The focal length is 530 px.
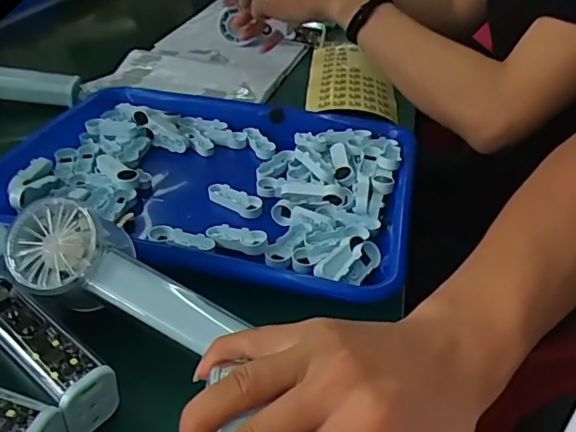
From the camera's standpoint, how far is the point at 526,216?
0.969ft

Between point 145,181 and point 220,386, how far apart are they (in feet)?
0.853

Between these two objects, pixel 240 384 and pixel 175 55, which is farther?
pixel 175 55

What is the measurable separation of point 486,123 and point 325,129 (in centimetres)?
14.3

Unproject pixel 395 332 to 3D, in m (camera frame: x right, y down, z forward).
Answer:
(0.048, 0.052, 0.239)

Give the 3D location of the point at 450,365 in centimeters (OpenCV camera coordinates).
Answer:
(6.9, 6.3, 22.5)

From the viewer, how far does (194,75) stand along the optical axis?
62.1 centimetres

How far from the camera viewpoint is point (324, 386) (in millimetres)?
205

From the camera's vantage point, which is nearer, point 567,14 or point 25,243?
point 25,243

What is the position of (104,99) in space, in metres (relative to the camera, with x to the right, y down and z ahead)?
(-0.183, -0.116, 0.523)

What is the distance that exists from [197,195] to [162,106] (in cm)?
13.1

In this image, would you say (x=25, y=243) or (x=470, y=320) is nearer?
(x=470, y=320)

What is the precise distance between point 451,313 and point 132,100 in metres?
0.403

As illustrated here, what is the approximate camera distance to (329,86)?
0.622 meters

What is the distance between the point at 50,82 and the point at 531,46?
0.463m

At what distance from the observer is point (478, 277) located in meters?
0.273

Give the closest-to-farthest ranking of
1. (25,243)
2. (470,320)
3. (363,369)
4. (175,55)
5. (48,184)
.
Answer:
(363,369)
(470,320)
(25,243)
(48,184)
(175,55)

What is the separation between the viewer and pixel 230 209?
0.427 meters

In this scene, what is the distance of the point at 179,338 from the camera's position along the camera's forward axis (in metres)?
0.281

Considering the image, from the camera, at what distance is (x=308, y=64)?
734mm

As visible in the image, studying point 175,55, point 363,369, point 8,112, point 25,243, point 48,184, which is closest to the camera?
point 363,369

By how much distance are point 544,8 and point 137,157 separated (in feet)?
1.290

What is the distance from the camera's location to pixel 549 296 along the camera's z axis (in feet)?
0.867
